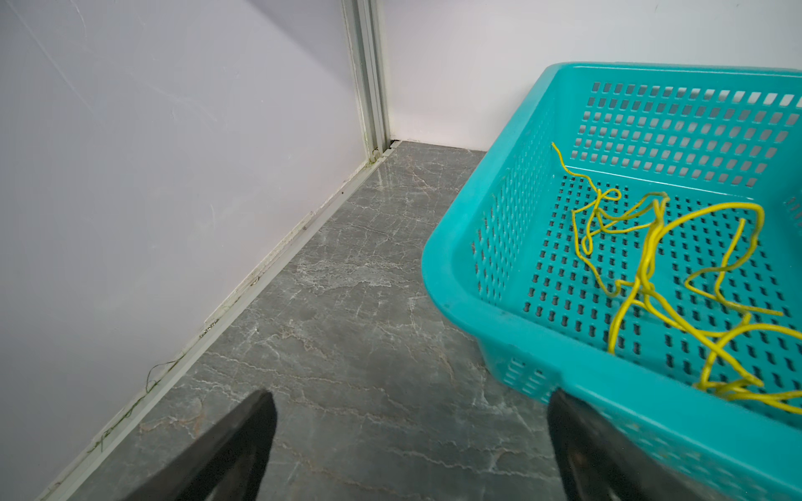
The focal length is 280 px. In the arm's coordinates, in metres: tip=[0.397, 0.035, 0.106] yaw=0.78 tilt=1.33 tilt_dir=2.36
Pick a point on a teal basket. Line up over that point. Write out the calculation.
Teal basket: at (691, 132)
Spot straight below the gripper: (414, 483)
Error right in the image ≈ 0.289 m
Error up in the image ≈ 0.241 m
Image right, in the arm's axes = (cos(yaw), sin(yaw)) = (cos(0.78), sin(0.78)) = (0.711, 0.703)
Image up, in the arm's axes = (-sin(yaw), cos(yaw)) = (-0.703, 0.711)
Move = error right × image right + error up × image up = 0.289 × (0.711, 0.703) + 0.241 × (-0.703, 0.711) = (0.036, 0.375) m
Target = tip + move = (0.397, 0.035) + (0.036, 0.375) = (0.433, 0.410) m
Distance to move = √(0.036² + 0.375²) = 0.377 m
Lined up to begin with (within 0.02 m)? 0.377 ≥ 0.02, so no
